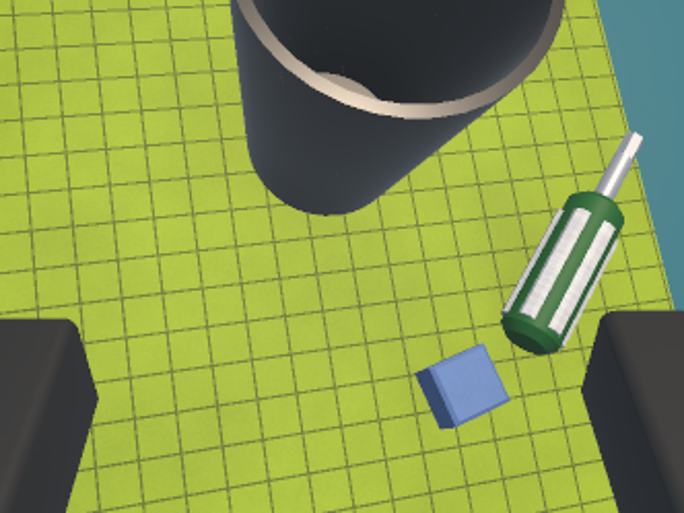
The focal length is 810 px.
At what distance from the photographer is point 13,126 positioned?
0.257m

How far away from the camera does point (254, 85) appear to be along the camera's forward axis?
19.0 centimetres

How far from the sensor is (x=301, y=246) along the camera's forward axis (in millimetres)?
264

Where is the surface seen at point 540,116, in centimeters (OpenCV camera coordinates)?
(7.2, -5.1, 29.1)

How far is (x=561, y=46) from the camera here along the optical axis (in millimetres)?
300

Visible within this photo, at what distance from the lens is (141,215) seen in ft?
0.843

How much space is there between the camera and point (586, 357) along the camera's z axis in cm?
27.2

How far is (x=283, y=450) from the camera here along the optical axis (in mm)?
247

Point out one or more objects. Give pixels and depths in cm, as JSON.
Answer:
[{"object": "cube", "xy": [462, 388], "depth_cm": 24.1}, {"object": "screwdriver", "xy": [569, 262], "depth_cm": 25.6}]

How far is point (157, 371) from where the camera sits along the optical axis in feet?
0.808
